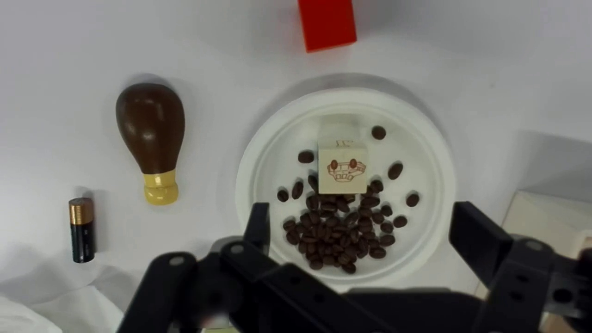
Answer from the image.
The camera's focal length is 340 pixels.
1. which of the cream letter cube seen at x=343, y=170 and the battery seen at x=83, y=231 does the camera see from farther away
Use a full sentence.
In terms of distance to the camera, between the cream letter cube seen at x=343, y=170 and the battery seen at x=83, y=231 the larger belongs to the battery.
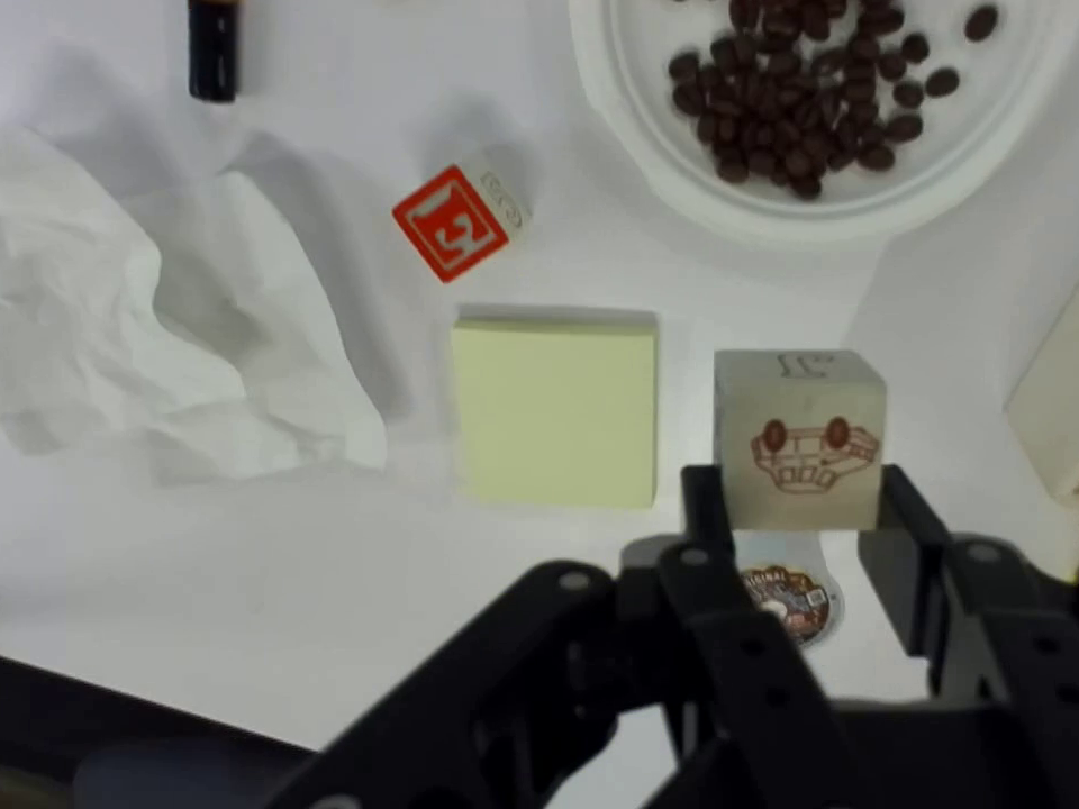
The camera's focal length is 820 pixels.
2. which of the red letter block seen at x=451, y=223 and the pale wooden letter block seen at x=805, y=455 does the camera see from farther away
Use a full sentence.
In terms of distance to the camera, between the red letter block seen at x=451, y=223 and the pale wooden letter block seen at x=805, y=455 the larger belongs to the red letter block.
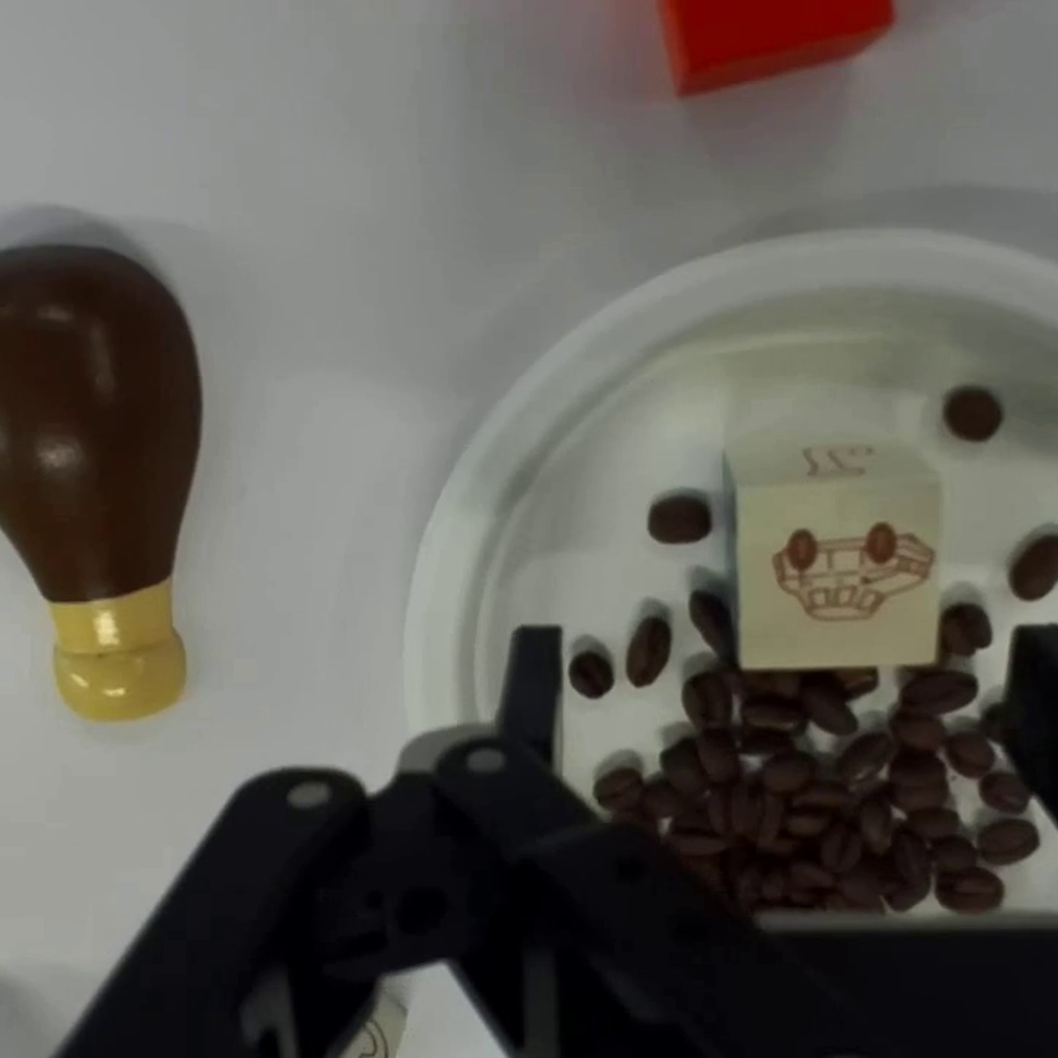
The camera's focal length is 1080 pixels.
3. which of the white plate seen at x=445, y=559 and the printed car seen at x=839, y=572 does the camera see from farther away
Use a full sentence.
In terms of distance to the camera, between the white plate seen at x=445, y=559 and the printed car seen at x=839, y=572 the larger belongs to the white plate.
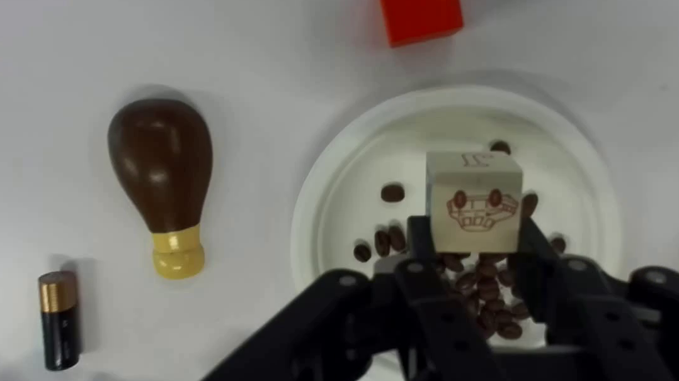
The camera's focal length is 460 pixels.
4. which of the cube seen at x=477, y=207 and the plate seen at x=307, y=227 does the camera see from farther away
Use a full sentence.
In terms of distance to the camera, between the cube seen at x=477, y=207 and the plate seen at x=307, y=227 the larger belongs to the plate.
